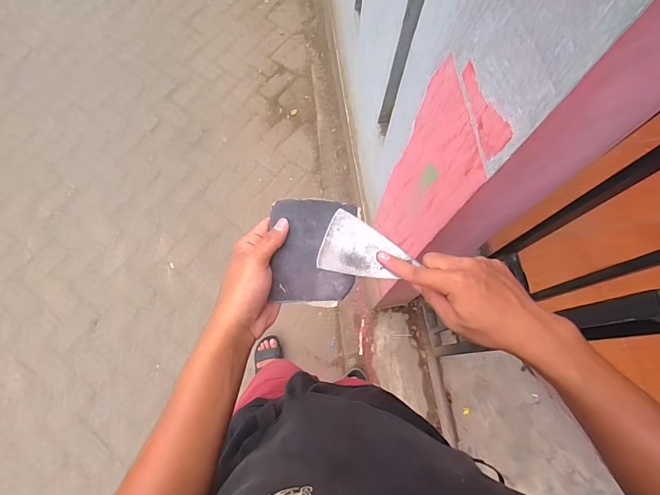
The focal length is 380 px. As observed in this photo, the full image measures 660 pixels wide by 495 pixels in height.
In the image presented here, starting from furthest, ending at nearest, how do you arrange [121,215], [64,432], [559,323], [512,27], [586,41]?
[121,215]
[64,432]
[512,27]
[559,323]
[586,41]

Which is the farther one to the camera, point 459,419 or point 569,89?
point 459,419

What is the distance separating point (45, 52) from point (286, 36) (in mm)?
1282

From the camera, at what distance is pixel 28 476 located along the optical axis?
4.224ft

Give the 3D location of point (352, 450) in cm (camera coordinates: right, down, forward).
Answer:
(1.7, 16.4, 30.5)

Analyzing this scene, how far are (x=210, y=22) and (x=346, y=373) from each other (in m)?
1.98

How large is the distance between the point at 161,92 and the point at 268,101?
1.856ft

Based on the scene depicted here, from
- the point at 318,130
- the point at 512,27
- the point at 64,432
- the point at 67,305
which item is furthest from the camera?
the point at 318,130

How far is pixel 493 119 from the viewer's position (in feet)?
1.59

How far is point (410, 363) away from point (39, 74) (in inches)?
91.25

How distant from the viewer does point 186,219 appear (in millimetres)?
1682

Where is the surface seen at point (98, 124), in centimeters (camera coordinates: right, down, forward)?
(-116.0, -61.8, 182.3)

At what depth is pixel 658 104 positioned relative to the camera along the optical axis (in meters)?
0.41

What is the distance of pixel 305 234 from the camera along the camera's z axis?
1.406 feet

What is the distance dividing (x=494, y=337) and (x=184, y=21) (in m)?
2.36

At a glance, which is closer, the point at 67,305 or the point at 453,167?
the point at 453,167

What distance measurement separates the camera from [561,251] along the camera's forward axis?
77.56 inches

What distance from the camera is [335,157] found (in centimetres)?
182.6

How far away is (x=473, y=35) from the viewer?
1.655ft

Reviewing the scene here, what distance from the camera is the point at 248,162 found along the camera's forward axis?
1.81 m

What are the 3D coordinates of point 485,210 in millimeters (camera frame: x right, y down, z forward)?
(260, -62, 647)

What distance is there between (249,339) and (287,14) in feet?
7.11

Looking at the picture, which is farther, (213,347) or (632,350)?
(632,350)
